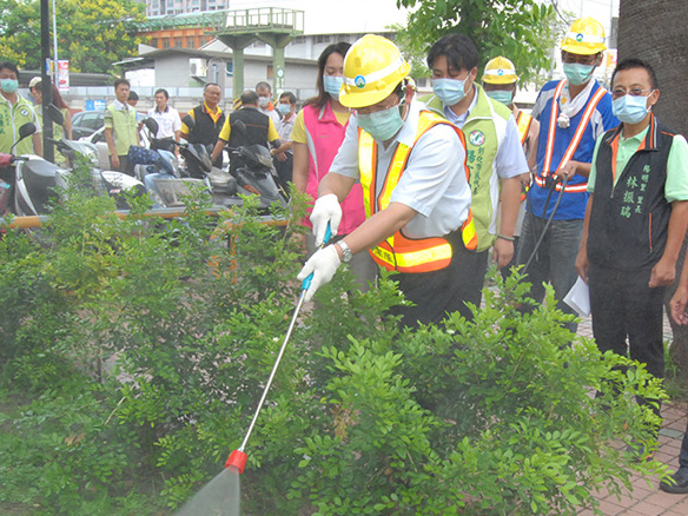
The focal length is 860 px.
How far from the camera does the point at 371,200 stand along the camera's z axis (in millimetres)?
3900

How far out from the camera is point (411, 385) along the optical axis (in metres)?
3.23

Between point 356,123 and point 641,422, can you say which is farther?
point 356,123

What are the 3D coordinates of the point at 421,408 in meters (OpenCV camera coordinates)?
(0.28, 0.54, 3.07)

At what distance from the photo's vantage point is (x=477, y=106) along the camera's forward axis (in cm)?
472

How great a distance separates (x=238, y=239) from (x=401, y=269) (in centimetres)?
76

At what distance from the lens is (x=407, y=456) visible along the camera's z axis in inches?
116

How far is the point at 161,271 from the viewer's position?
12.9 ft

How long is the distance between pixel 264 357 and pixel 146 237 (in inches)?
47.5

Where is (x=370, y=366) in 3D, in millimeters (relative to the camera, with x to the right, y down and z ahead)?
(89, 367, 2879)

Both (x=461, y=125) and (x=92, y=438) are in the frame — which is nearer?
(x=92, y=438)

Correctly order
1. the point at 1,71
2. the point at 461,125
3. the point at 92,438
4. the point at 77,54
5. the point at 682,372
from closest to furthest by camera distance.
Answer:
the point at 92,438 → the point at 461,125 → the point at 682,372 → the point at 1,71 → the point at 77,54

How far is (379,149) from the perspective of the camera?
12.6 ft

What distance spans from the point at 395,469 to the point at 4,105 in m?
7.26

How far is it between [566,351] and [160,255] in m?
1.90

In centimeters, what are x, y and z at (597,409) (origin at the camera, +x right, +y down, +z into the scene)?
(93, 56, 308)

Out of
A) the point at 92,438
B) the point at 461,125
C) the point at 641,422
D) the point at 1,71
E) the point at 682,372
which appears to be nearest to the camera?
the point at 641,422

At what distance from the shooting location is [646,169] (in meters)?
4.34

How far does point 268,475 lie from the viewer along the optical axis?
132 inches

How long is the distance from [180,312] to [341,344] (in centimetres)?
80

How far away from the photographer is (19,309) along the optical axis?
4.98 metres

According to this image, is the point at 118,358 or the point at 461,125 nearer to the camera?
the point at 118,358

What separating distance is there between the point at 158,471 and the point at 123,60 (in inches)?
2228
